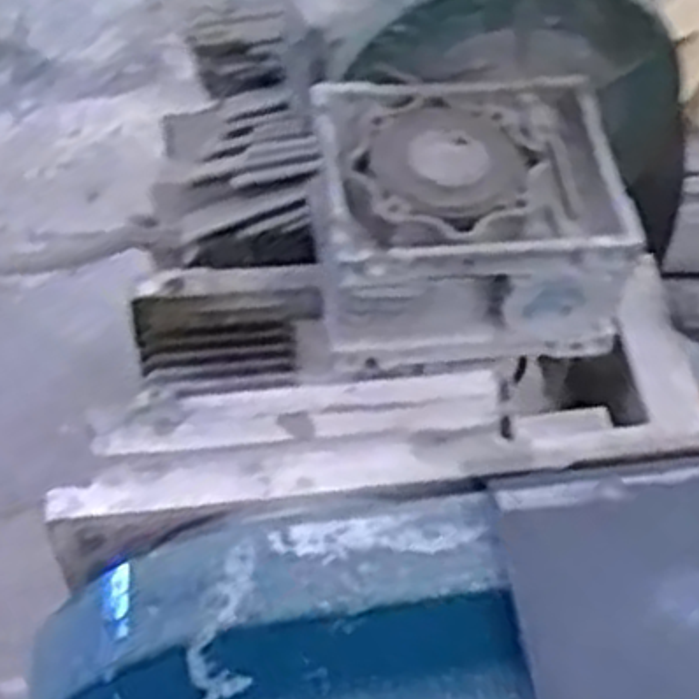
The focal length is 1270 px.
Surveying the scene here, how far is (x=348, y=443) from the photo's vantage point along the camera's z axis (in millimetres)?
625

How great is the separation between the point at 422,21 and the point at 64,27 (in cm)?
111.6

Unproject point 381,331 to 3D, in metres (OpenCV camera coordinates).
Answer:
(0.016, -0.009, 0.622)

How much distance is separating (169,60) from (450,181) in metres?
1.129

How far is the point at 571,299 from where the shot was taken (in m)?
0.604

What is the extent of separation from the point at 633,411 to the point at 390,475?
0.132 meters

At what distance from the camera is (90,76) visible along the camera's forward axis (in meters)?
1.638

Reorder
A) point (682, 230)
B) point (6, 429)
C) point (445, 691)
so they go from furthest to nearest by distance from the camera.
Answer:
point (6, 429)
point (682, 230)
point (445, 691)

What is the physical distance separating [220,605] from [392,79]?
0.892 ft

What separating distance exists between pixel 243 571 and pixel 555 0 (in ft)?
1.031

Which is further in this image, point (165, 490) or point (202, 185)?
point (202, 185)

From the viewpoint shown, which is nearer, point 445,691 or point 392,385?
point 445,691

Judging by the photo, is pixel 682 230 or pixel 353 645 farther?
pixel 682 230

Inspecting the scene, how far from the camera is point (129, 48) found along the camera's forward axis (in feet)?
5.435

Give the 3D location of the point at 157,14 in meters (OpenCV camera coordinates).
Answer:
(-0.254, -0.442, 1.668)

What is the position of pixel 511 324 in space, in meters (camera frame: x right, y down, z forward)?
(0.080, -0.012, 0.617)

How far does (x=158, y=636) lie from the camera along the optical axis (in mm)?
559

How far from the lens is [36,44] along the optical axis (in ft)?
5.358

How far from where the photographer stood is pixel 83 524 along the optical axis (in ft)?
2.025

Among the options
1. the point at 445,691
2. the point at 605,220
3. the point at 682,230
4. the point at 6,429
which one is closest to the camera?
the point at 445,691

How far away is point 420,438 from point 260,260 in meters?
0.167

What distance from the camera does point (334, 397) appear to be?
63.5 centimetres

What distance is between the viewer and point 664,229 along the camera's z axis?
84.5 centimetres
